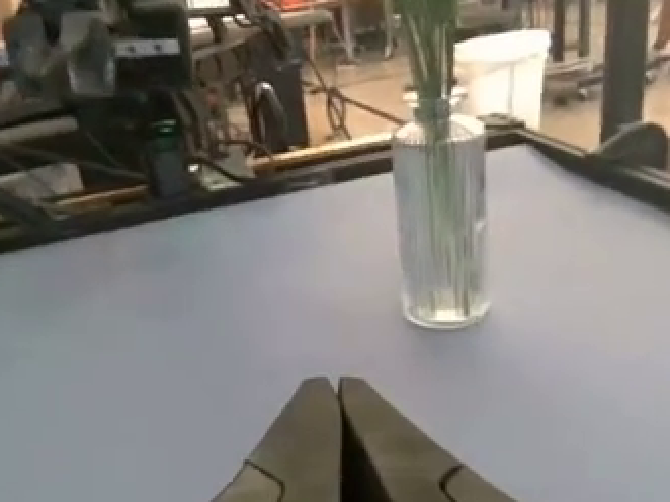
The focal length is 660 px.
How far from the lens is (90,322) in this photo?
18.14 inches

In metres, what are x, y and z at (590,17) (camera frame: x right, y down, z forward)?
(1.553, -1.430, 4.275)

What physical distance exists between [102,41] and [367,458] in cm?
46.5

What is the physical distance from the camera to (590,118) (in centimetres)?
382.3

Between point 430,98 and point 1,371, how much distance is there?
0.32m

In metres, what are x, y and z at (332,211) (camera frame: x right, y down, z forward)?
(-0.003, -0.035, 0.609)

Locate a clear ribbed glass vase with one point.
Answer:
(442,225)

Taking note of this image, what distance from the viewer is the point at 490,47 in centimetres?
327.2

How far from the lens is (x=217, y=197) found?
664mm

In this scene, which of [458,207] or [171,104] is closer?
[458,207]

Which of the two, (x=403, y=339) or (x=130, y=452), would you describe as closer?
(x=130, y=452)

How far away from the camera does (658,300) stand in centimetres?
40.0

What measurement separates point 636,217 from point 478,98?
2.88 meters

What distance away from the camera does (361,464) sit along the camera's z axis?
0.260 ft

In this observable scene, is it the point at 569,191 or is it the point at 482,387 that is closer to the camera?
the point at 482,387

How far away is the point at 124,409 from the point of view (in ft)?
1.17

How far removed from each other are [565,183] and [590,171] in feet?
0.07

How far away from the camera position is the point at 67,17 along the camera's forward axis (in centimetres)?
47.1
